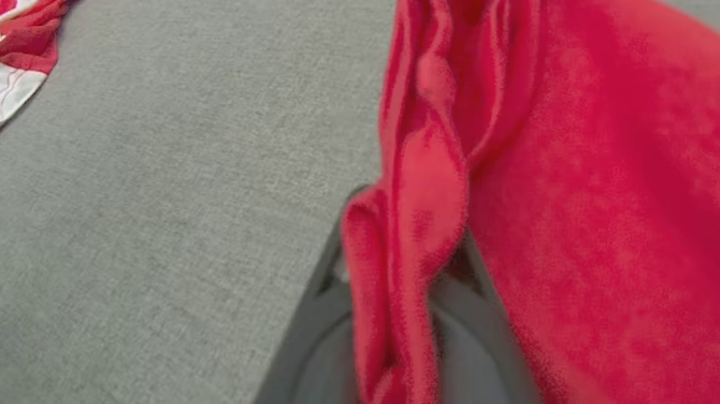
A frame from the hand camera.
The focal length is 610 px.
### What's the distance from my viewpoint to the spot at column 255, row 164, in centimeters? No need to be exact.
23 centimeters

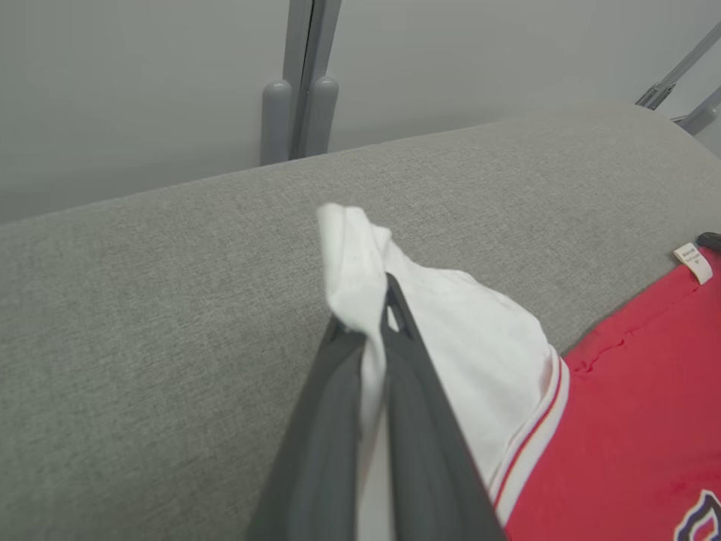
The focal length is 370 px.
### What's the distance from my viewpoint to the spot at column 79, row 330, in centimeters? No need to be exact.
17 centimeters

